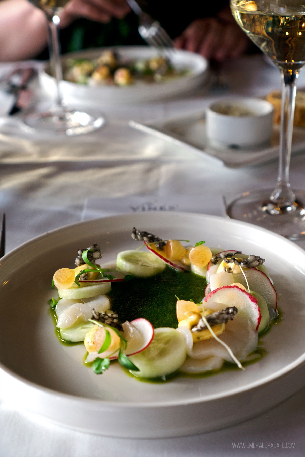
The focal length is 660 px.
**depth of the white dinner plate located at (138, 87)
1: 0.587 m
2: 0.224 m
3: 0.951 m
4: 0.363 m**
3

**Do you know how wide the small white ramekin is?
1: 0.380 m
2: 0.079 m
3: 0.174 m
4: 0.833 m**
2

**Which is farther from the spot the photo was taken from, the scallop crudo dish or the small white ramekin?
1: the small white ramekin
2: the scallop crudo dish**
1

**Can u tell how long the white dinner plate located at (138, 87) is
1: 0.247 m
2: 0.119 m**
1

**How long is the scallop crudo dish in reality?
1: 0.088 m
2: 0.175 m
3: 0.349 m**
2

